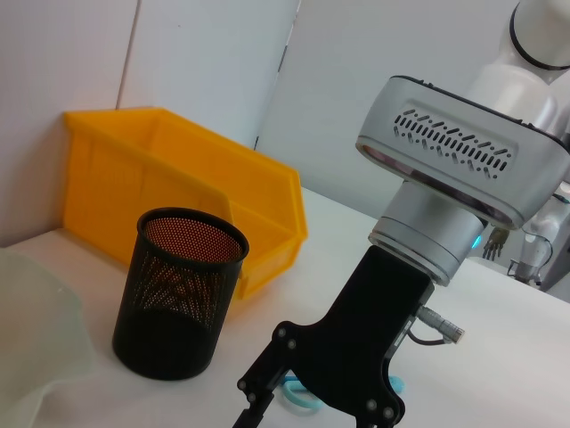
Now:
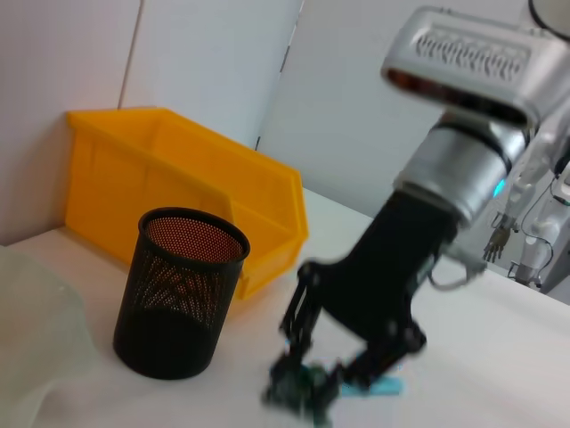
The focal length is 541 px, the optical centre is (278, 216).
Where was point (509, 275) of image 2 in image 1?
[509, 273]
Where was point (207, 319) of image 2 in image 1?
[206, 320]
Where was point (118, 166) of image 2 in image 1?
[116, 166]
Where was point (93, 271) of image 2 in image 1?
[91, 272]
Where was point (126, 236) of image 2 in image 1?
[125, 237]
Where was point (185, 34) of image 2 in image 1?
[183, 34]
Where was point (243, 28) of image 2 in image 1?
[241, 27]
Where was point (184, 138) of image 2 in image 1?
[183, 138]
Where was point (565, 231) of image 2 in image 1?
[564, 229]
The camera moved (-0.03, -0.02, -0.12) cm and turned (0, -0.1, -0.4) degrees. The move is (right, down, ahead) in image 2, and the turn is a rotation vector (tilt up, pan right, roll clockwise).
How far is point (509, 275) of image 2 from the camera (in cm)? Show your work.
Match in image 1: (509, 273)
Lens distortion: small
With the camera's turn undone = (509, 273) rotated by (0, 0.1, 0.4) degrees = (510, 275)
Shift in x = 510 - 509 = 1 px, too small to triangulate
Depth by eye: about 180.2 cm
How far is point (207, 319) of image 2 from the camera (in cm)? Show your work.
Match in image 1: (206, 320)
Lens distortion: small
With the camera's turn undone = (206, 320) rotated by (0, 0.1, 0.4) degrees = (206, 319)
Shift in x = 206 - 207 = -1 px, too small to triangulate
Depth by eye: about 39.1 cm
